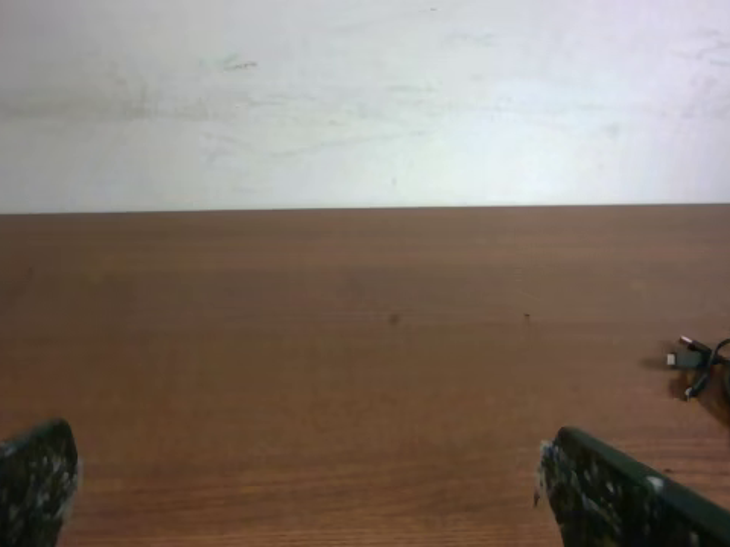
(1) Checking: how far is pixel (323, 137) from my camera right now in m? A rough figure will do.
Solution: 0.59
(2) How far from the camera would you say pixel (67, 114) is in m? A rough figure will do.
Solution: 0.53
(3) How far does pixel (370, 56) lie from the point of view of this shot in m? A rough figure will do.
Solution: 0.55
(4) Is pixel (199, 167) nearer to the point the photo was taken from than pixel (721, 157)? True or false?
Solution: True.
